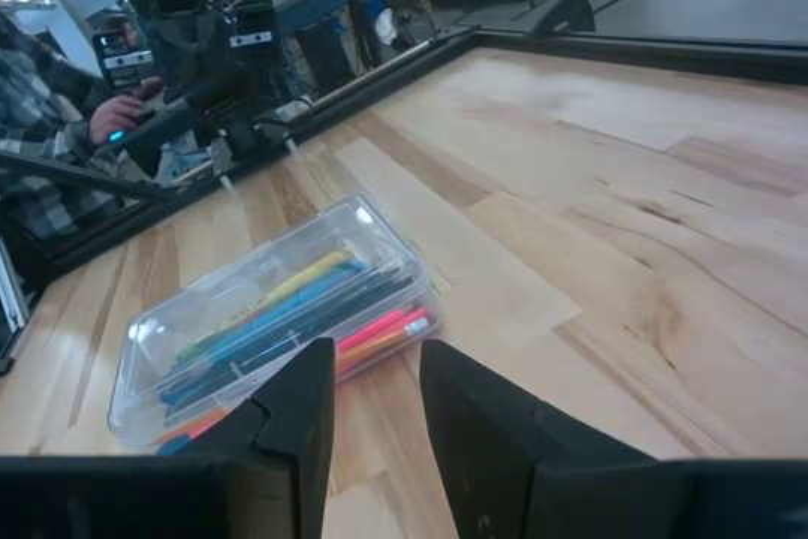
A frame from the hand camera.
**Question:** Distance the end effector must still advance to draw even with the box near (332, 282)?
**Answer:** Roughly 0.23 m.

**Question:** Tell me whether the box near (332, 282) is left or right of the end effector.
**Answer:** For the box near (332, 282), it's left.

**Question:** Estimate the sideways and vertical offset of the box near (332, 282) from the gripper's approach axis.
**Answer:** Move 0.01 m to the left and 0.07 m down.

